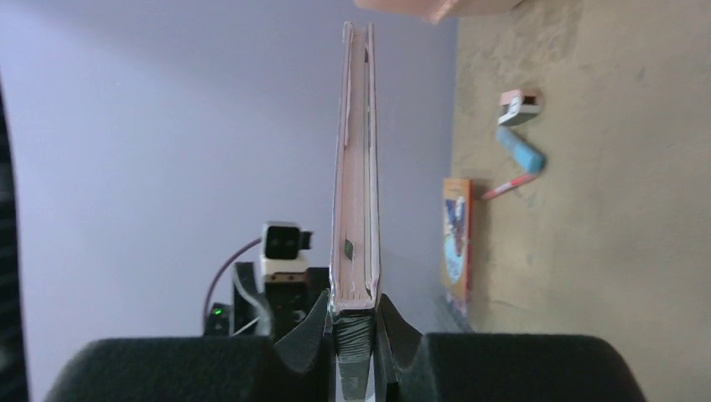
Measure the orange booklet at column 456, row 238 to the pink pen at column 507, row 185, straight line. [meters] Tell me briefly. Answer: My estimate is 0.154 m.
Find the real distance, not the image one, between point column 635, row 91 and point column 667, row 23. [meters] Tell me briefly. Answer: The distance is about 0.048 m.
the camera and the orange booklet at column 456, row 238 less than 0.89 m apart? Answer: yes
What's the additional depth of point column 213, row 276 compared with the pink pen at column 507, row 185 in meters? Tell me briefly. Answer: by 0.312 m
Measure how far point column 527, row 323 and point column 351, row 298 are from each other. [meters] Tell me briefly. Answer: I'd say 0.419 m.
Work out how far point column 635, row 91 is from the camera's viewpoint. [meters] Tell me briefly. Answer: Approximately 0.282 m.
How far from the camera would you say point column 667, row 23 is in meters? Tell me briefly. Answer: 0.254 m, roughly.
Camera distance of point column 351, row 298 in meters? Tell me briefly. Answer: Somewhere near 0.101 m.
